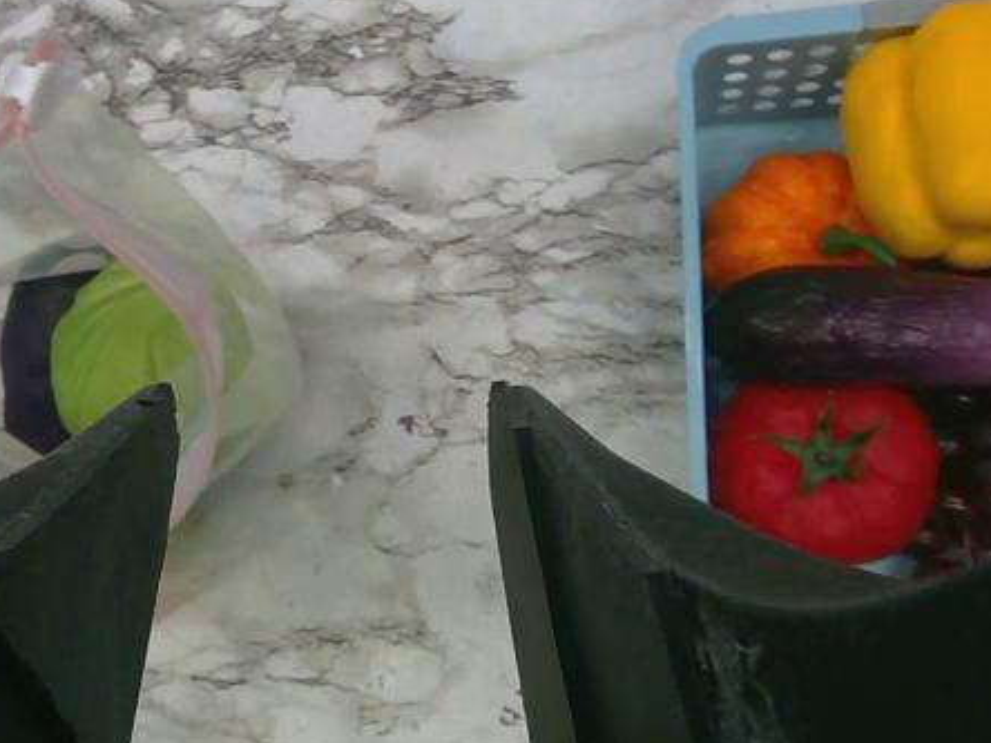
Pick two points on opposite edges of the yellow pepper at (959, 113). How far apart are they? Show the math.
Actual size ≈ 8.9 cm
Edges: (959, 5), (959, 266)
Size in the image = 266 - 5 = 261 px
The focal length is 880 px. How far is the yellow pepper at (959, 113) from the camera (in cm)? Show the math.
Depth = focal length × actual size / size in the image = 880 × 8.9 / 261 = 30.0 cm
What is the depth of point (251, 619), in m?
0.437
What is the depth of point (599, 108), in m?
0.424
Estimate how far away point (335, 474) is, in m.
0.435
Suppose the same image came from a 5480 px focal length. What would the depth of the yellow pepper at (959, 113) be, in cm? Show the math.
Depth = focal length × actual size / size in the image = 5480 × 8.9 / 261 = 186.9 cm
